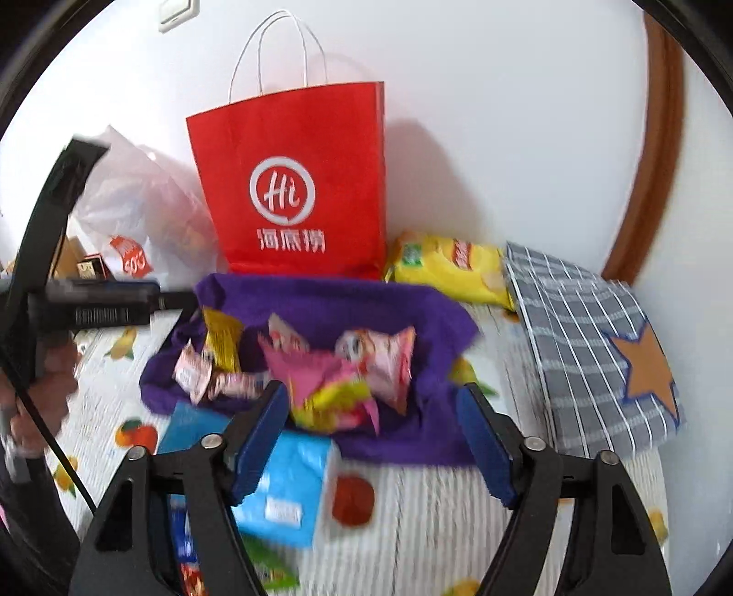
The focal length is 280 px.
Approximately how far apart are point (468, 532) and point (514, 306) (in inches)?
11.14

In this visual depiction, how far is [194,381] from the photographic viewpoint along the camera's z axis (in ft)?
0.850

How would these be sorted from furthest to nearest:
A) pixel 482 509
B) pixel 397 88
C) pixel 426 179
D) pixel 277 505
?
pixel 426 179, pixel 397 88, pixel 482 509, pixel 277 505

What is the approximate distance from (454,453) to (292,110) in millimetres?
355

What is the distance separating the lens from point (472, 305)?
0.373 m

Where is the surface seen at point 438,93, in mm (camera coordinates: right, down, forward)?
(89, -296, 290)

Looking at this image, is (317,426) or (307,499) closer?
(307,499)

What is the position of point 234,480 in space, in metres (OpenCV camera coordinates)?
(-0.038, 0.046, 0.060)

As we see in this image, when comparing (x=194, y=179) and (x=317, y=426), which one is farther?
(x=194, y=179)

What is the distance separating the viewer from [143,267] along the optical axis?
327 millimetres

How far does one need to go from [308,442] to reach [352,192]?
0.789 feet

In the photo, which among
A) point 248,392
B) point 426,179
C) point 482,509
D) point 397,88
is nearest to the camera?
point 482,509

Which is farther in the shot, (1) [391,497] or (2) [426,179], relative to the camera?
(2) [426,179]

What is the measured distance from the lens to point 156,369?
259mm

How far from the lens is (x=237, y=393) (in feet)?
0.809

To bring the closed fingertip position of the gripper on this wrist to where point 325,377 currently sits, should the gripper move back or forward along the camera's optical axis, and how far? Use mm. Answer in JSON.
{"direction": "forward", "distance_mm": 75}

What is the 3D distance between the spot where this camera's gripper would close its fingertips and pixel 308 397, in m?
0.081

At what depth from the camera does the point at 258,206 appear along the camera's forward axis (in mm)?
304

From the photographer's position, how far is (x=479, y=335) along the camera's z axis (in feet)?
1.091

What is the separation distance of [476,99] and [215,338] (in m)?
0.450

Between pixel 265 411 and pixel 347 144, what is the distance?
9.82 inches

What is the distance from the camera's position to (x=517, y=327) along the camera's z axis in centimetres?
34.3

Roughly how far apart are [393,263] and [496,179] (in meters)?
0.210

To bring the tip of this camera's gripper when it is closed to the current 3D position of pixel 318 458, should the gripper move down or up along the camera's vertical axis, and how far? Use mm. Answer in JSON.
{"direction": "down", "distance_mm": 69}

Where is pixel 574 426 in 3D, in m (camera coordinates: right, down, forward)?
(0.201, 0.113, 0.210)

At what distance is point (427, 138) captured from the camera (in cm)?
33.9

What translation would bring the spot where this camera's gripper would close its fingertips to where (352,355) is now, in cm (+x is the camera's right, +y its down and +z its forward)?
(-1.9, 0.4, 13.4)
